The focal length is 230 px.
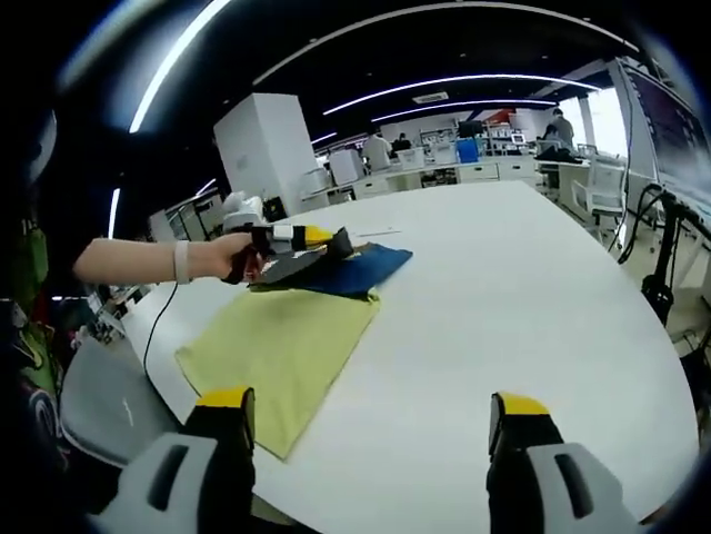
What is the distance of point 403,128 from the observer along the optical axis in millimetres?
5428

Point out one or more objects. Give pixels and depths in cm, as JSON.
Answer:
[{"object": "yellow template", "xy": [278, 356], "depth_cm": 27.5}, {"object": "white counter", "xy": [522, 300], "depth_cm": 23.8}, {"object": "blue garment", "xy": [356, 269], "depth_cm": 42.5}]

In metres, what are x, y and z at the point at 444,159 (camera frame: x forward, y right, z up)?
(2.167, 0.823, 1.323)

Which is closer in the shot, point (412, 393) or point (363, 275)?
point (412, 393)

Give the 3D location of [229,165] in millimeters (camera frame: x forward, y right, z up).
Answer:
(2791, -2122, 1804)

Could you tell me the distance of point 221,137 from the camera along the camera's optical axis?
257.1cm

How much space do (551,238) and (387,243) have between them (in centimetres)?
35.6

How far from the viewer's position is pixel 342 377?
8.82 inches

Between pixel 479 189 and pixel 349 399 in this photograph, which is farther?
pixel 479 189

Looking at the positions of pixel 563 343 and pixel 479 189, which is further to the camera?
pixel 479 189

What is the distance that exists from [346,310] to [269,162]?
308.1 cm

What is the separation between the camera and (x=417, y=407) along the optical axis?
0.172 meters

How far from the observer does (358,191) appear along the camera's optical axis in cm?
249.3

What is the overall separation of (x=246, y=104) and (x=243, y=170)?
1.035 m

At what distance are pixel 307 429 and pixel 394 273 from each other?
0.913 ft

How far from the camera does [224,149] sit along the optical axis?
2669 mm

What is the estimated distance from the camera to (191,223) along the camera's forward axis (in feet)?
15.571

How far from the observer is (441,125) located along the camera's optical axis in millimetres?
5029
